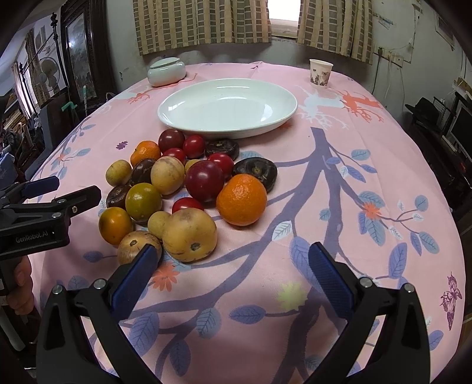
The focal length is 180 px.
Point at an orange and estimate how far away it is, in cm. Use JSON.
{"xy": [241, 201], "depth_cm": 14.6}
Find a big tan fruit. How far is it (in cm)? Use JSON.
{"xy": [191, 236], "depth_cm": 12.8}
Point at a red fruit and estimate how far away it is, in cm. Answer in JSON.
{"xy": [205, 177], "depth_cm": 16.4}
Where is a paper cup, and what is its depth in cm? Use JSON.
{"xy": [320, 69], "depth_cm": 38.3}
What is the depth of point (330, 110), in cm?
32.3
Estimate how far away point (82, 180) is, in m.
0.228
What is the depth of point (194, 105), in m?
0.344
